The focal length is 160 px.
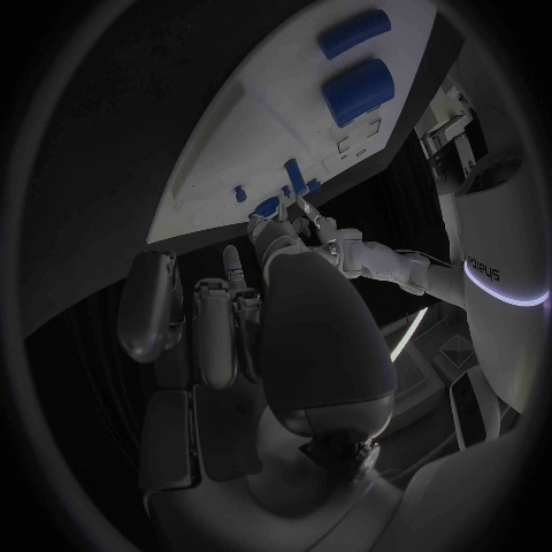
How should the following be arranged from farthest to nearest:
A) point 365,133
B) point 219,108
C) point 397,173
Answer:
point 397,173, point 365,133, point 219,108

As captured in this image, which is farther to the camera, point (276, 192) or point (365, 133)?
point (276, 192)

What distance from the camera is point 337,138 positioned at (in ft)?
0.522

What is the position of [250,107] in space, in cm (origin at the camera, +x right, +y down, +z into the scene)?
(-1.6, -9.4, 8.3)

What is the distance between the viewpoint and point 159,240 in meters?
0.209

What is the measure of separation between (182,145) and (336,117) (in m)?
0.137

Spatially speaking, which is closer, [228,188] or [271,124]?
[271,124]

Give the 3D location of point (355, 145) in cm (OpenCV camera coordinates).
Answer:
(15.0, -18.7, 21.6)

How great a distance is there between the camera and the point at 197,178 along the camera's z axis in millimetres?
122

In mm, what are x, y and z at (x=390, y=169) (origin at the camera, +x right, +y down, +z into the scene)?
(1072, -768, 1029)

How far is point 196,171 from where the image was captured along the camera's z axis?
0.372 ft

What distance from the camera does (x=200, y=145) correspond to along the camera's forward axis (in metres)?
0.098

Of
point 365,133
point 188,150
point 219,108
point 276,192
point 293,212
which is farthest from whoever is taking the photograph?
point 293,212

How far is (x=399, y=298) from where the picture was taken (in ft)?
3.651

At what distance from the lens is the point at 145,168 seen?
0.309 feet

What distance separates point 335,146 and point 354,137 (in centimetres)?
5.3

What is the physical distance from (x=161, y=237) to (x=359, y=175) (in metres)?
0.635

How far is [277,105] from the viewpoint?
10.4 centimetres

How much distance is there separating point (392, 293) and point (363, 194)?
0.763m

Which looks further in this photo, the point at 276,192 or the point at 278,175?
the point at 276,192

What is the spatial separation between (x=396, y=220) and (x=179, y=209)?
1.617 metres

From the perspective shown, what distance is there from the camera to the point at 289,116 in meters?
0.121

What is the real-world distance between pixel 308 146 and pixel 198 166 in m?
0.156
